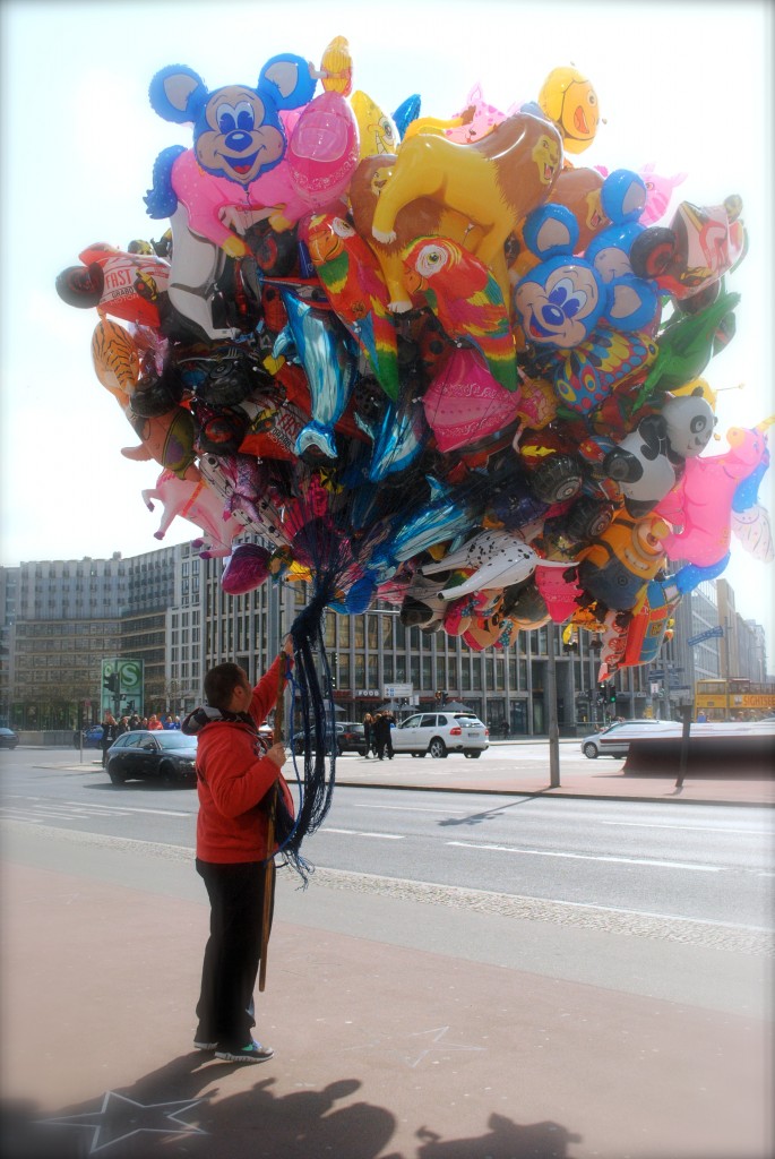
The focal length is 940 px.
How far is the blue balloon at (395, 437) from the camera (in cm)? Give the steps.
Opposite edges: (388, 404), (400, 472)
Physical size ≈ 24.4 cm
Apparent size = √((400 − 388)² + (472 − 404)²) = 69 px
Depth = focal length × physical size / apparent size = 940 × 24.4 / 69 = 332.4 cm
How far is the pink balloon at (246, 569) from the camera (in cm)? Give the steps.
Opposite edges: (245, 543), (245, 594)
Physical size ≈ 23.7 cm
Apparent size = 594 − 543 = 51 px
Depth = focal length × physical size / apparent size = 940 × 23.7 / 51 = 436.8 cm
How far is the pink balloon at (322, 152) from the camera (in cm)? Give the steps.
Opposite edges: (324, 92), (324, 212)
Physical size ≈ 38.3 cm
Apparent size = 212 − 92 = 120 px
Depth = focal length × physical size / apparent size = 940 × 38.3 / 120 = 300.0 cm
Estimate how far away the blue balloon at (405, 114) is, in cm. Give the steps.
Opposite edges: (419, 94), (401, 140)
Physical size ≈ 18.0 cm
Apparent size = √((419 − 401)² + (140 − 94)²) = 49 px
Depth = focal length × physical size / apparent size = 940 × 18.0 / 49 = 345.3 cm
